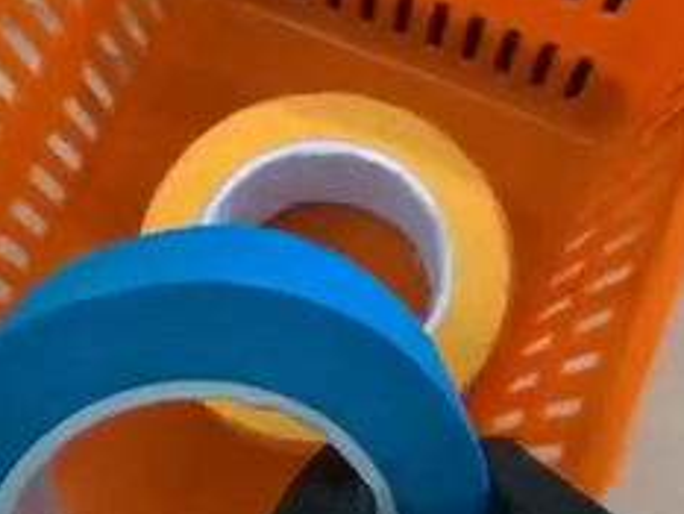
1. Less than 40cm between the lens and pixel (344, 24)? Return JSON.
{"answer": true}
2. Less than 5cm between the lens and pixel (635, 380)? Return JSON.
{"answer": false}
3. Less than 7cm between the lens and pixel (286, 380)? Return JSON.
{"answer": false}
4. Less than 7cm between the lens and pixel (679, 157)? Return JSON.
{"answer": false}
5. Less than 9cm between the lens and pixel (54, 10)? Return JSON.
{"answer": false}
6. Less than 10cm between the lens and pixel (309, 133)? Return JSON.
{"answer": false}
